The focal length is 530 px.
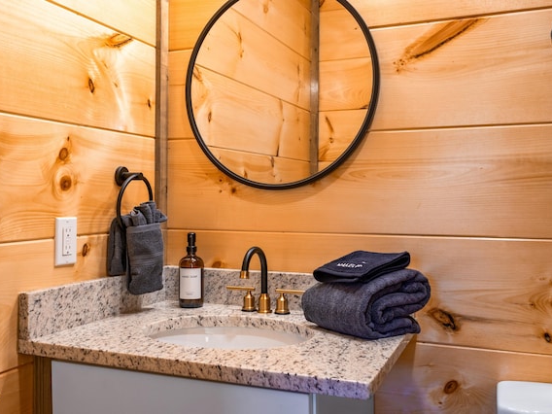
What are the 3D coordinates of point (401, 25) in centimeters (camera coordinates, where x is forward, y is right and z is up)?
(141, 33, 48)

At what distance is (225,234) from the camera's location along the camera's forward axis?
1602mm

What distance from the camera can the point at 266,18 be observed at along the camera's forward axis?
155cm

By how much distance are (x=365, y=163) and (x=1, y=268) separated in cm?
92

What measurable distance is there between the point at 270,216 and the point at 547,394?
818mm

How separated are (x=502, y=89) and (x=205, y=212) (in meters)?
0.89

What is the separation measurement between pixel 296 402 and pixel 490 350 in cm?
61

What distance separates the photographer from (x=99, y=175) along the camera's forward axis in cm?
141

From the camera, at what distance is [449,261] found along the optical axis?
1.35 meters

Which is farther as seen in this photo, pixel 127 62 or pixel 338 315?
pixel 127 62

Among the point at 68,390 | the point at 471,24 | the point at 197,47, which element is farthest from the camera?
the point at 197,47

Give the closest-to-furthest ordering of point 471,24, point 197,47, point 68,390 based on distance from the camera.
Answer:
point 68,390 → point 471,24 → point 197,47

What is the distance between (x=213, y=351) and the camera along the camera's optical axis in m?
1.08

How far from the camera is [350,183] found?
1456 mm

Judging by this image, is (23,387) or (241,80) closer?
(23,387)

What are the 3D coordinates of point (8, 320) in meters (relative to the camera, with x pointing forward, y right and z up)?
(1.14, -0.58, -0.25)

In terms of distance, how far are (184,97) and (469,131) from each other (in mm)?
854

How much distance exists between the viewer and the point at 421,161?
54.4 inches

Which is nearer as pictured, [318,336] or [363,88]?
[318,336]

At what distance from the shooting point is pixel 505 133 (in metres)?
1.31

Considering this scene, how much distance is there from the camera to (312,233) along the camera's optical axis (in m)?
1.50

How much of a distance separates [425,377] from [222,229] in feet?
2.31

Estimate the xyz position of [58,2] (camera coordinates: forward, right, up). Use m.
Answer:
(1.27, -0.52, 0.49)
